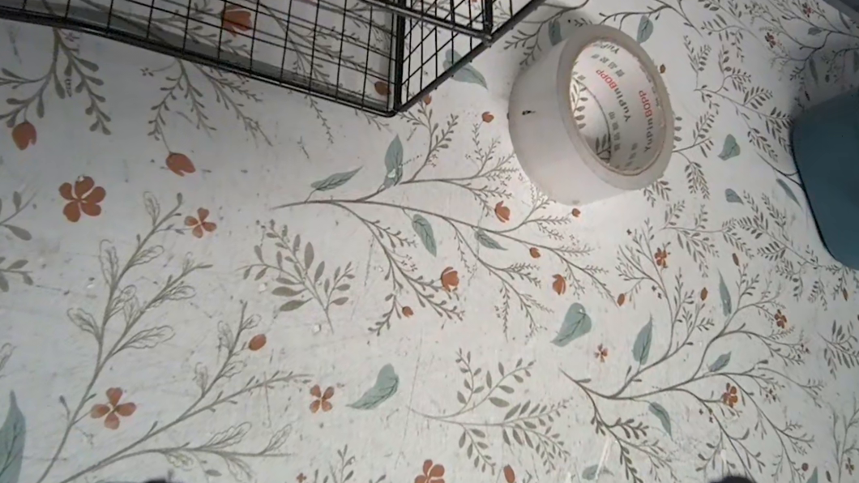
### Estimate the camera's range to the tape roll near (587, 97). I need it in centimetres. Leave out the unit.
37.7

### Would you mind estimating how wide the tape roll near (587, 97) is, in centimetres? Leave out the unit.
10.5

